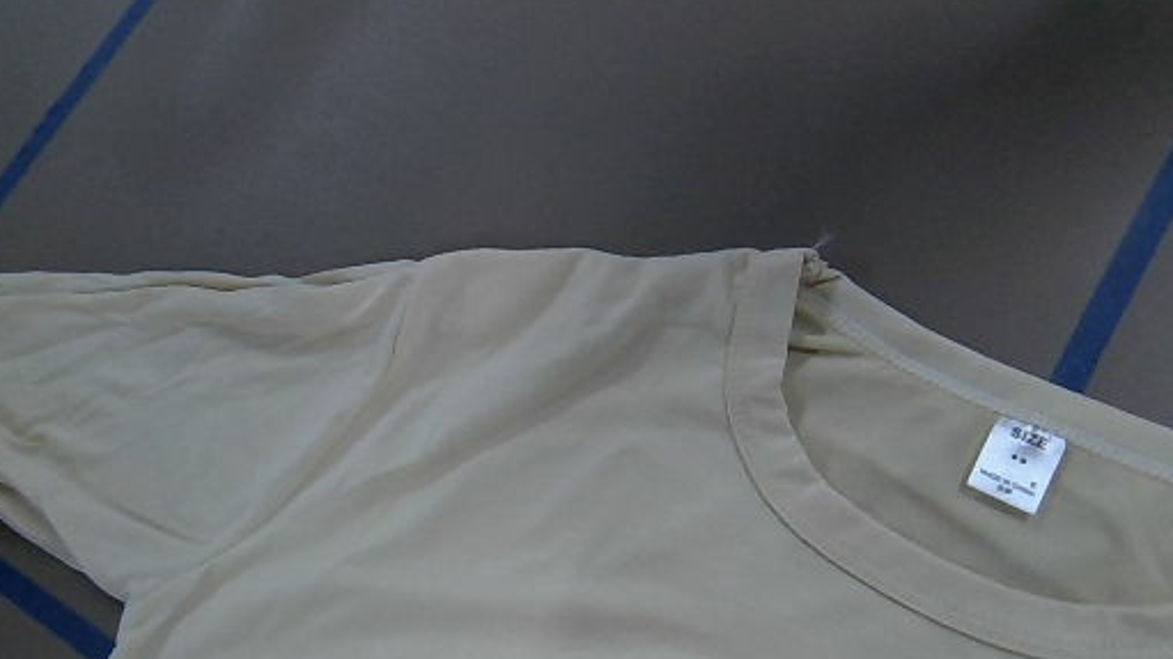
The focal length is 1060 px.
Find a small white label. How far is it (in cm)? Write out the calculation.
Position in the image: (1018, 460)
Edge pixels: (1000, 499), (1034, 426)
Span in pixels = √((1034 - 1000)² + (499 - 426)²) = 81 px
True span ≈ 2.5 cm
Depth = focal length · true span / span in pixels = 1060 · 2.5 / 81 = 32.7 cm
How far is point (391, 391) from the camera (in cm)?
36.8
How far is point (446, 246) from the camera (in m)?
0.384
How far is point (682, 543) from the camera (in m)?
0.329
